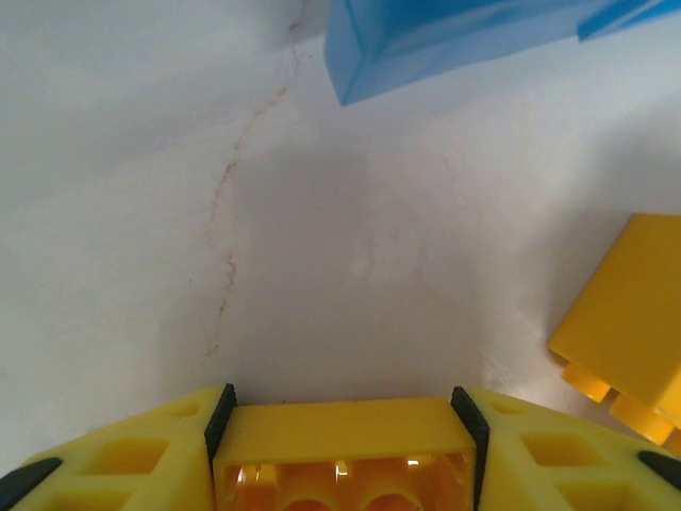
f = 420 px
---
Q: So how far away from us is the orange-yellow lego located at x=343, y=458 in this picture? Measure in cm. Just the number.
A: 7.2
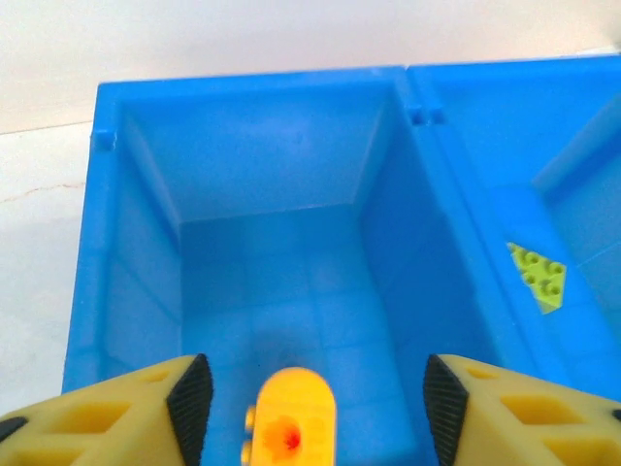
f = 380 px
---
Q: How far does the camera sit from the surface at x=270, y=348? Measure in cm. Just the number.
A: 23.1
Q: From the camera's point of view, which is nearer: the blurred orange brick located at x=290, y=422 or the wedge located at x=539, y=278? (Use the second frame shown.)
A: blurred orange brick
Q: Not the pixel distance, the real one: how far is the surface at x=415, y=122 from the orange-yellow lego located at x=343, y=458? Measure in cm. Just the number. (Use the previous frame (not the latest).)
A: 6.7
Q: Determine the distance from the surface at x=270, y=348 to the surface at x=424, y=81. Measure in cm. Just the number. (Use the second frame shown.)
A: 17.3
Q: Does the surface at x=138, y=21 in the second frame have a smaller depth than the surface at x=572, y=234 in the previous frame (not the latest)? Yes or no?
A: no
